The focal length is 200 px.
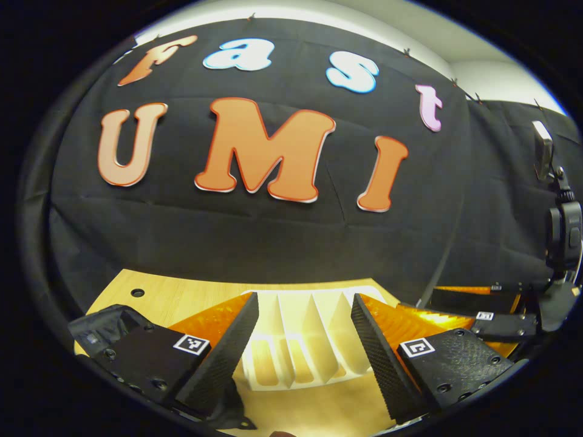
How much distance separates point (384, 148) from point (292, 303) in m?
0.63

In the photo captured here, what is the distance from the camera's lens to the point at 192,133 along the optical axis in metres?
0.45

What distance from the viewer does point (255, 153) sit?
50.8 centimetres

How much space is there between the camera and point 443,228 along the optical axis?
0.77 metres

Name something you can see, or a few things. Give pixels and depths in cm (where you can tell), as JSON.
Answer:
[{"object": "tabletop", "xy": [137, 292]}, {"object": "wooden table", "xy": [184, 300], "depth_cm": 51.4}, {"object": "white bookshelf rack", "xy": [305, 340]}]

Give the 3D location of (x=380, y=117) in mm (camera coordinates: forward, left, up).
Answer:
(542, -303, 405)

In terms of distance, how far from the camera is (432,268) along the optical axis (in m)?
0.84

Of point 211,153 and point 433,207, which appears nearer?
point 211,153

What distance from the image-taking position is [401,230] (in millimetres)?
707

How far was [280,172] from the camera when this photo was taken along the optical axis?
54.4 centimetres

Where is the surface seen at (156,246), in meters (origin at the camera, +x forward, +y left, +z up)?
(0.563, 0.478, -0.107)

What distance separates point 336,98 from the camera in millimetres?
501

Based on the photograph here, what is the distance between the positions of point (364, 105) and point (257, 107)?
35.4 cm

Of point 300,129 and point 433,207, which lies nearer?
point 300,129

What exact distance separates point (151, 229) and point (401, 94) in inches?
42.20

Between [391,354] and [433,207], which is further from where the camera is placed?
[433,207]

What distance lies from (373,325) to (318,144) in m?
0.56

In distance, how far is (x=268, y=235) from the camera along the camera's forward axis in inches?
24.80
